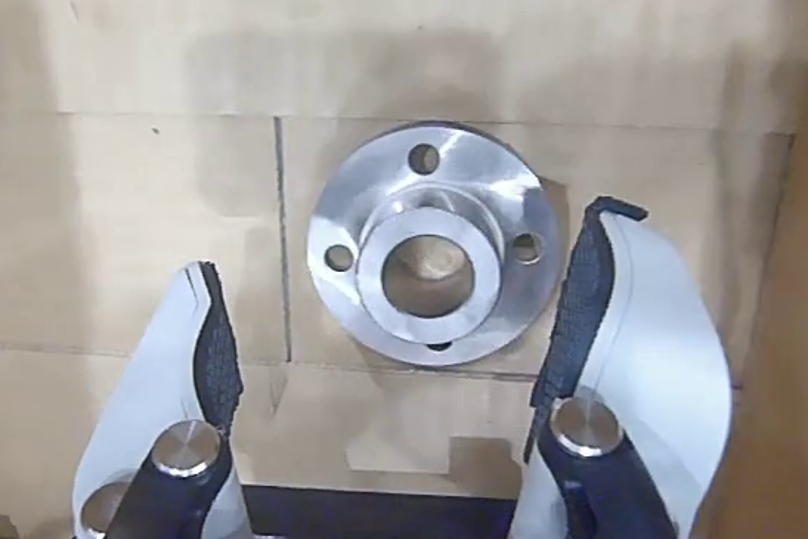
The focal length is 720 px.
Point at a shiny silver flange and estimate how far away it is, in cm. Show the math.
Pixel: (433, 250)
Opposite edges: (322, 300), (543, 190)
Apparent size = √((543 - 322)² + (300 - 190)²) = 247 px
True size ≈ 5.7 cm
Distance = focal length × true size / apparent size = 720 × 5.7 / 247 = 16.6 cm
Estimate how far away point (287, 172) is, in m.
0.165
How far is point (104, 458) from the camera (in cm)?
9.6
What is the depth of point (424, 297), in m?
0.166
